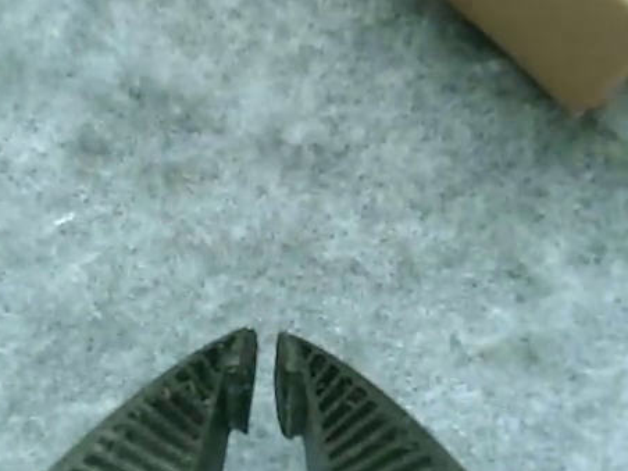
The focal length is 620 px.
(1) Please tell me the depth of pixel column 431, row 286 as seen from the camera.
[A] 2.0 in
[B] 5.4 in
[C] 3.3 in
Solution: [B] 5.4 in
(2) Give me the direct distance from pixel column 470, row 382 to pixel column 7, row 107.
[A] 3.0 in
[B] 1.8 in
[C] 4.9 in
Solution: [C] 4.9 in
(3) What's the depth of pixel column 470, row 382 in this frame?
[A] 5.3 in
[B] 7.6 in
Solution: [A] 5.3 in
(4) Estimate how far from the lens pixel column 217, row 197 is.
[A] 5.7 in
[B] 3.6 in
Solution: [A] 5.7 in
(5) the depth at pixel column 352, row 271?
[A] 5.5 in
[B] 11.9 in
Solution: [A] 5.5 in
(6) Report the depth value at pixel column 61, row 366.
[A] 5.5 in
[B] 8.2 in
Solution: [A] 5.5 in
